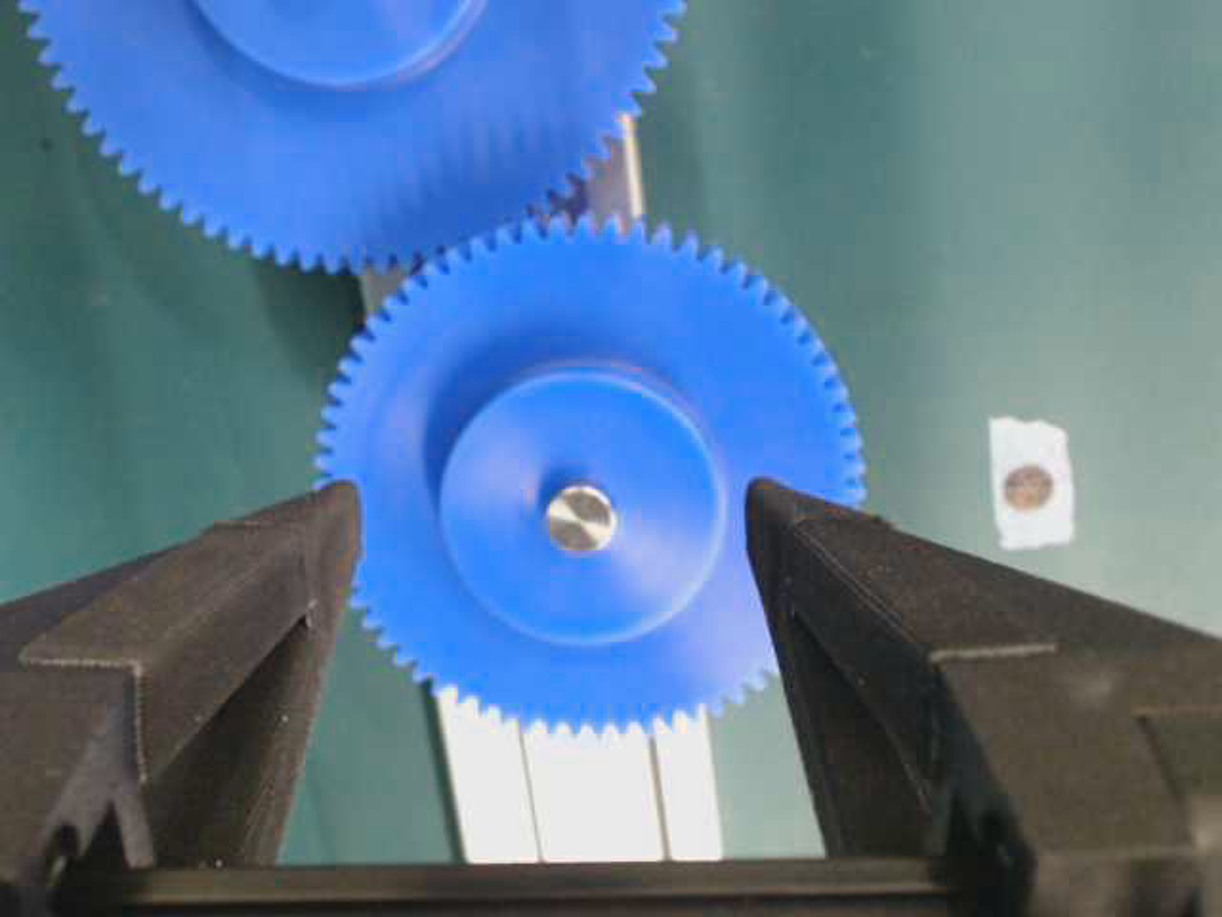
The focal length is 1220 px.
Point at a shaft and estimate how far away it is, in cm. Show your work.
Pixel: (583, 518)
Endpoints: (547, 517), (615, 517)
Apparent span = 615 - 547 = 68 px
Actual span ≈ 1.2 cm
Distance from the camera = focal length * actual span / apparent span = 1220 * 1.2 / 68 = 21.5 cm
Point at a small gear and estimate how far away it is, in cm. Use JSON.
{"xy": [589, 480], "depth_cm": 21.9}
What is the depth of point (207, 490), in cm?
31.1
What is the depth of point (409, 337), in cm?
22.5
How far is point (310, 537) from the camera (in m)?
0.14
